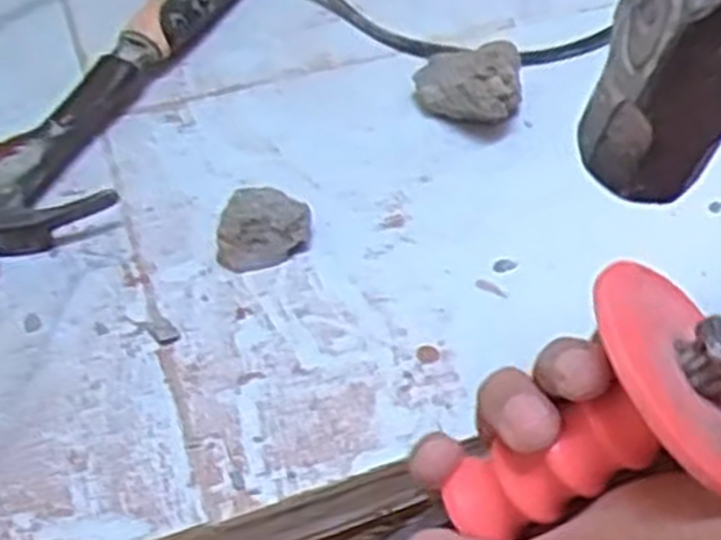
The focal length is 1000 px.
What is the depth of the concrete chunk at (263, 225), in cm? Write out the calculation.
Opposite edges: (216, 229), (312, 229)
Real size ≈ 4.4 cm
Apparent size = 312 − 216 = 96 px
Distance from the camera = focal length × real size ÷ apparent size = 1000 × 4.4 ÷ 96 = 45.8 cm
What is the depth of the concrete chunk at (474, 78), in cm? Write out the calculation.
Opposite edges: (413, 82), (520, 82)
Real size ≈ 5.5 cm
Apparent size = 520 − 413 = 107 px
Distance from the camera = focal length × real size ÷ apparent size = 1000 × 5.5 ÷ 107 = 51.4 cm
